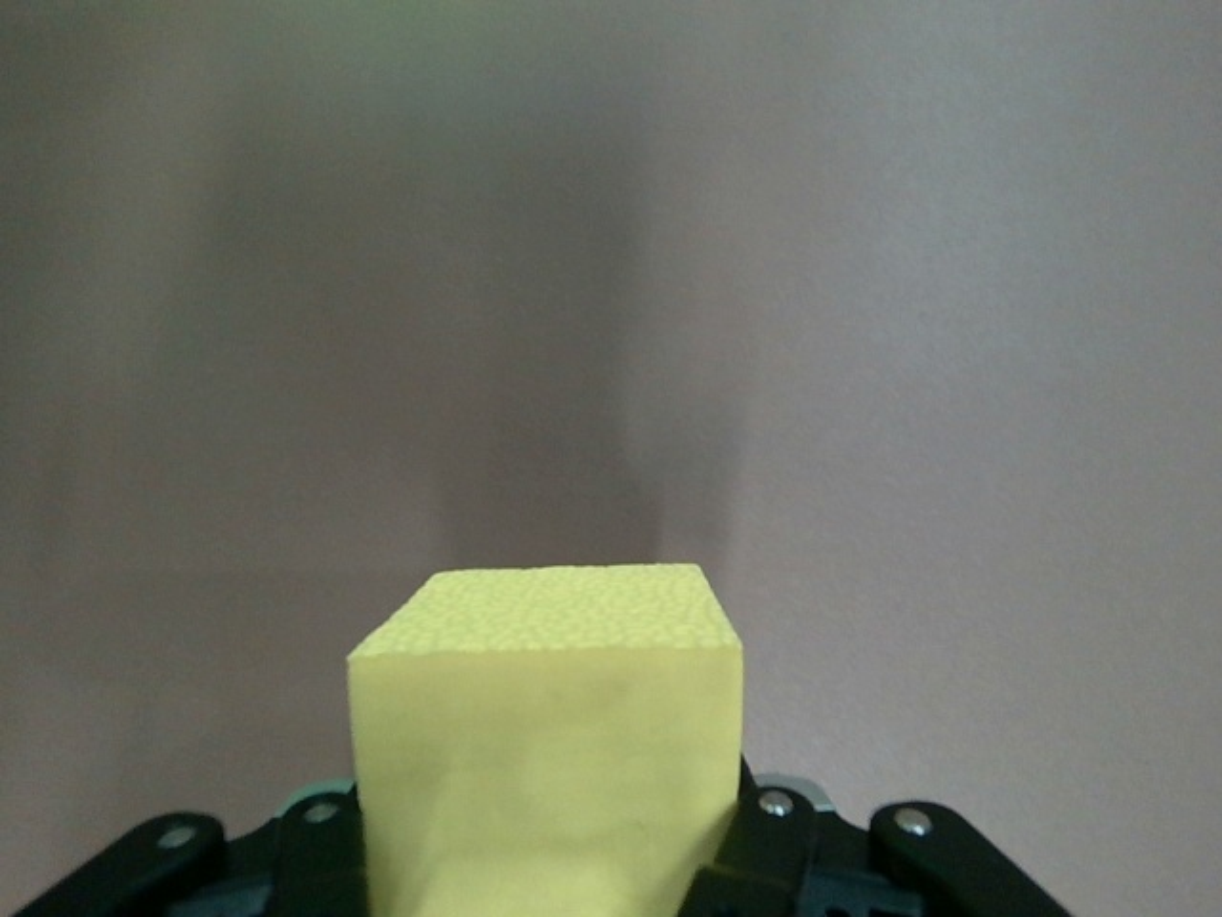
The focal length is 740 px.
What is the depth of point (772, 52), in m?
0.241
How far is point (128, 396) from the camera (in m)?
0.236
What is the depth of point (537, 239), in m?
0.238
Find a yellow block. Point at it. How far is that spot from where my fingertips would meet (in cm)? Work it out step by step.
Where the fingertips would meet: at (566, 730), depth: about 16.4 cm
Yellow block: at (548, 715), depth: about 10.7 cm
Ahead = object depth - fingertip depth = 10.7 - 16.4 = -5.7 cm
Right of the fingertips: about 0.1 cm
Down from the fingertips: about -2.3 cm
Straight-line distance = sqrt(ahead^2 + right^2 + down^2) = sqrt((-5.7)^2 + 0.1^2 + (-2.3)^2) = 6.1 cm
